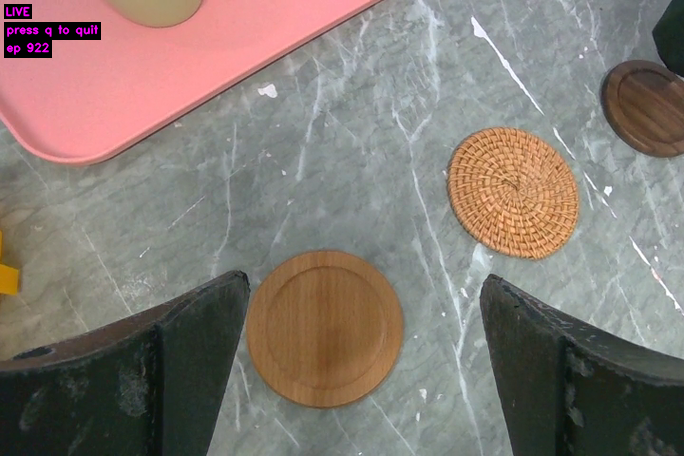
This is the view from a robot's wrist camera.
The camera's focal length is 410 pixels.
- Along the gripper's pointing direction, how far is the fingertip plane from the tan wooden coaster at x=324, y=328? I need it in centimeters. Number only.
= 2.6
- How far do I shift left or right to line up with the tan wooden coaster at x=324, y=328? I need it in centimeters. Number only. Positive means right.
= -2.6
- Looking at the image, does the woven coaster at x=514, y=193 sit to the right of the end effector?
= Yes
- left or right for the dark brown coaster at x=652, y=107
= right
